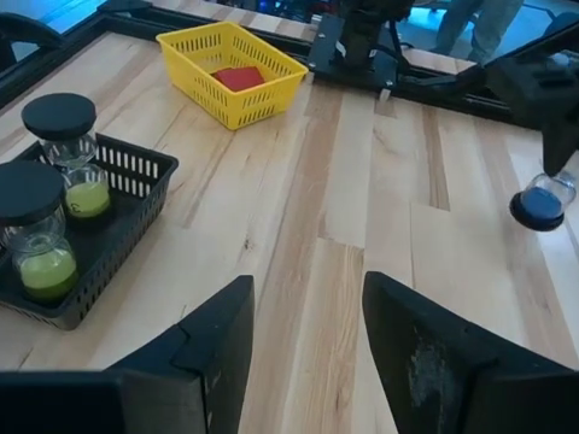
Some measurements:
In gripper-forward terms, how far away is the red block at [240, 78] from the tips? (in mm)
409 millimeters
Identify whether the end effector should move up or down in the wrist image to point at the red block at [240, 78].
Up
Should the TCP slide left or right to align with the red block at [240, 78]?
Left
